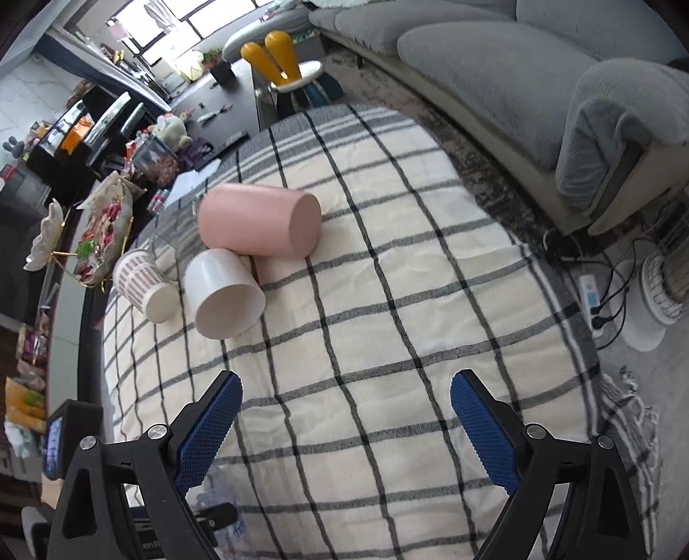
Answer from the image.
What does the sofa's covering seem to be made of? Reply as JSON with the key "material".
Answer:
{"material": "fabric"}
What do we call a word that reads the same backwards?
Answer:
A word that reads the same backwards is called a palindrome.
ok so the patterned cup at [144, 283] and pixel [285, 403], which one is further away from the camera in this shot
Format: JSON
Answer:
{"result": "patterned cup at [144, 283]"}
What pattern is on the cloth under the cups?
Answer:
It has a grid of dark lines on a cream background.
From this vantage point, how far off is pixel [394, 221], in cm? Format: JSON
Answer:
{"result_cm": 25.0}
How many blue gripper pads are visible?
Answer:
Two pads
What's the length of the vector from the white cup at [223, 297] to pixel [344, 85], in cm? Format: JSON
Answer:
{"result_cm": 154.7}
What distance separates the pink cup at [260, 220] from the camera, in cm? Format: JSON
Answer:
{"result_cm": 22.6}
